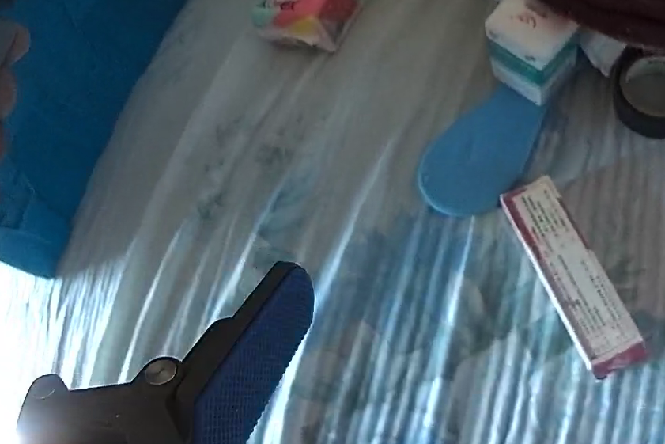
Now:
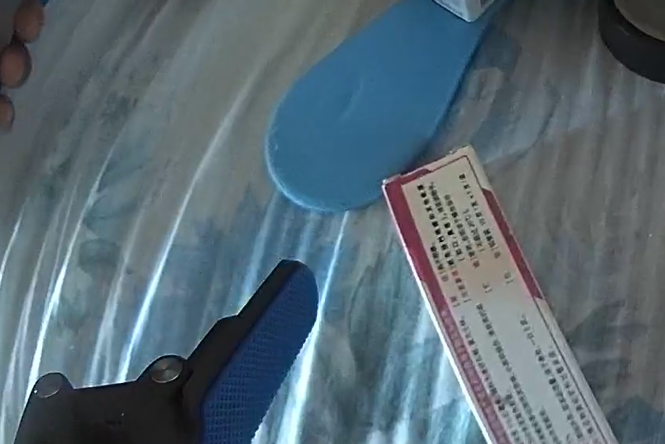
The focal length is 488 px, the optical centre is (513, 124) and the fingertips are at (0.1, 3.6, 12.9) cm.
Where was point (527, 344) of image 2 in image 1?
[585, 273]
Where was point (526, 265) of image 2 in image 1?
[583, 235]
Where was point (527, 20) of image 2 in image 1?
[571, 102]
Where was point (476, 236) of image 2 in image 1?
[555, 221]
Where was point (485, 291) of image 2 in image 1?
[562, 248]
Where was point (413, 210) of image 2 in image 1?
[520, 210]
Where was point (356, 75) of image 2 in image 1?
[474, 136]
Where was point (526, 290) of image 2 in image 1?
[583, 247]
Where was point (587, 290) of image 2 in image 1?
[613, 252]
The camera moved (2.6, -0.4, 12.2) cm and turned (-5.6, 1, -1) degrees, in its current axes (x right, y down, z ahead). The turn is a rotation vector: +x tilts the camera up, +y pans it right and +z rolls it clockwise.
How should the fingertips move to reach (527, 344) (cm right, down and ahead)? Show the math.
Same point in image 1: (585, 273)
Lens distortion: significant, but it mostly cancels in the depth
Without the rotation = (585, 273) rotated by (5.6, -1, 1) degrees = (573, 223)
Parallax in y = 223 − 344 = -121 px
Pixels from centre = 223 − 124 = 99 px
Depth = (focal length × move down − pixels from centre × move ahead) / parallax = (488 × (-0.4) − 99 × 12.2) / (-121) = (-195.2 − 1207.8) / (-121) = -1403 / (-121) = 11.6 cm
Right of the camera ≈ 0.4 cm
Down from the camera ≈ 5.6 cm
From the fingertips = (right, down, depth) − fingertips = (0.4, 5.6, 11.6) − (0.1, 3.6, 12.9) = (0.3, 2.0, -1.3) cm
If I closed now, would that point be between the fingertips? maybe
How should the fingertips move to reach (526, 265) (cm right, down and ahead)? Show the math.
Same point in image 1: (583, 235)
Lens distortion: small
Without the rotation = (583, 235) rotated by (5.6, -1, 1) degrees = (572, 187)
Parallax in y = 187 − 265 = -78 px
Pixels from centre = 187 − 124 = 63 px
Depth = (focal length × move down − pixels from centre × move ahead) / parallax = (488 × (-0.4) − 63 × 12.2) / (-78) = (-195.2 − 768.6) / (-78) = -963.8 / (-78) = 12.4 cm
Right of the camera = (x − centre x) × depth / focal length = (526 − 513) × 12.4 / 488 = 0.3 cm
Down from the camera = (y − centre y) × depth / focal length = (265 − 124) × 12.4 / 488 = 3.6 cm
From the fingertips = (right, down, depth) − fingertips = (0.3, 3.6, 12.4) − (0.1, 3.6, 12.9) = (0.2, 0.0, -0.5) cm
If I closed now, would that point be between the fingertips? yes
